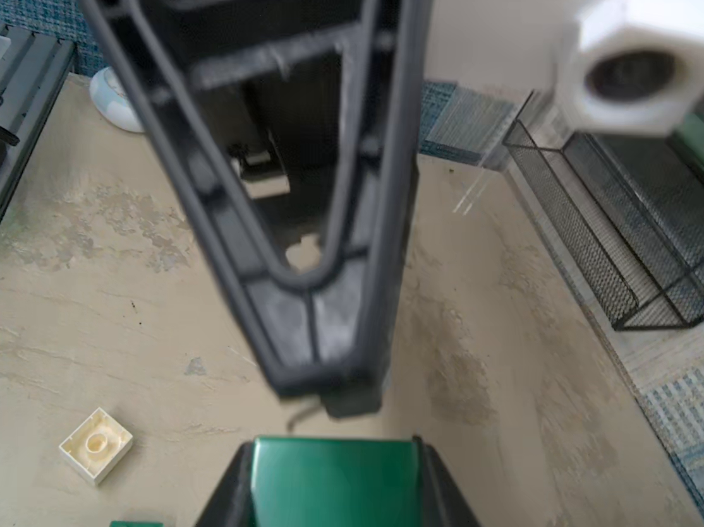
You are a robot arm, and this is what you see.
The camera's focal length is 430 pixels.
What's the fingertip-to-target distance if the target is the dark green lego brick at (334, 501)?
1.1cm
